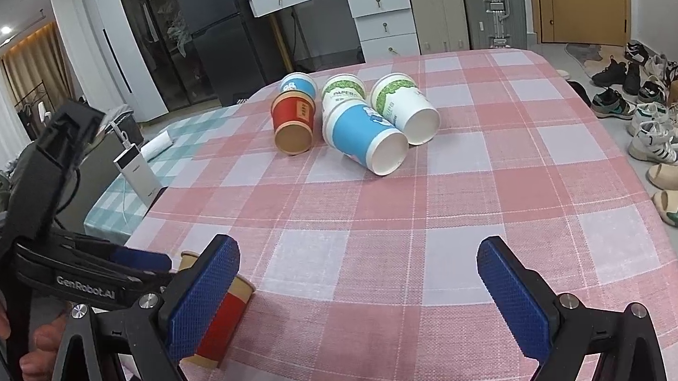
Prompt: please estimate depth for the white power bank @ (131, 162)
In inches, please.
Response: approx. 20.7 in

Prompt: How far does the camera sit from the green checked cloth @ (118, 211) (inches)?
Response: approx. 23.9 in

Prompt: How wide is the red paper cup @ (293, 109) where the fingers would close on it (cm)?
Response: approx. 5.9 cm

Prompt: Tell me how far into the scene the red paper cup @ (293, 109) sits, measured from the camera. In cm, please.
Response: approx. 40.2 cm

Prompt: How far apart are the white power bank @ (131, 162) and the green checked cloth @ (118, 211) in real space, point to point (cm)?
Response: approx. 22.6 cm

